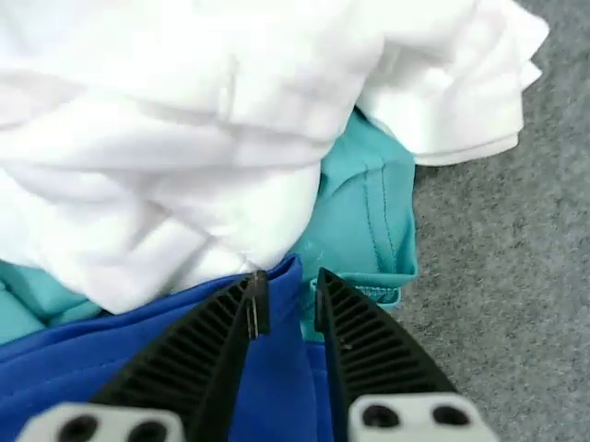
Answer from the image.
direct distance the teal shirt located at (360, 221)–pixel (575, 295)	11.8cm
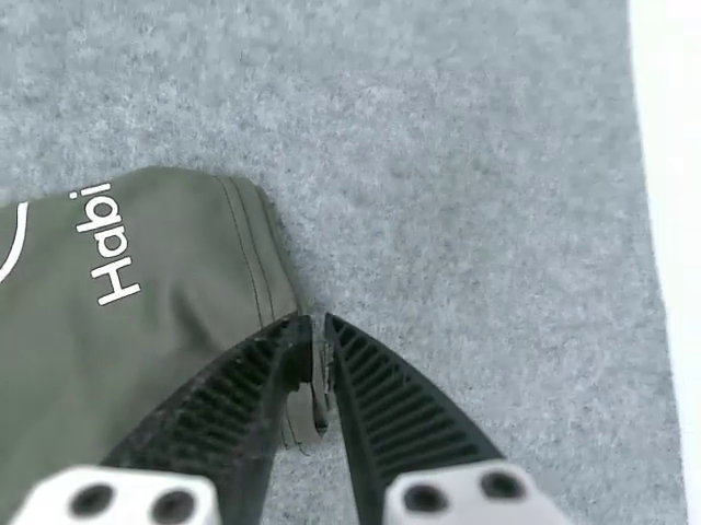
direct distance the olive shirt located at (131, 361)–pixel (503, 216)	23.0cm
